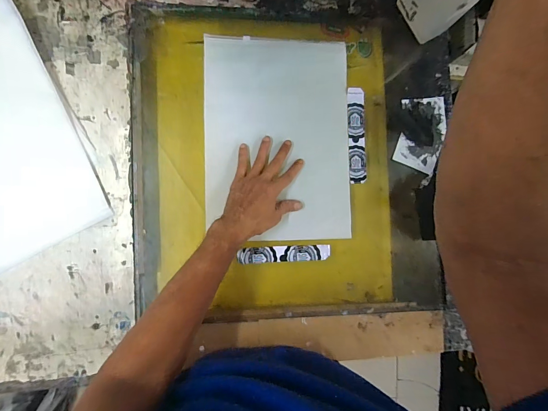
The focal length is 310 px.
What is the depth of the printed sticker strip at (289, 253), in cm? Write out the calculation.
Edges: (237, 256), (330, 251)
True span: about 16.1 cm
Apparent span = sqrt((330 - 237)^2 + (256 - 251)^2) = 93 px
Depth = focal length * true span / apparent span = 310 * 16.1 / 93 = 53.7 cm
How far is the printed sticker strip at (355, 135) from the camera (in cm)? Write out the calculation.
Edges: (355, 87), (358, 183)
True span: about 17.3 cm
Apparent span = sqrt((358 - 355)^2 + (183 - 87)^2) = 96 px
Depth = focal length * true span / apparent span = 310 * 17.3 / 96 = 55.9 cm
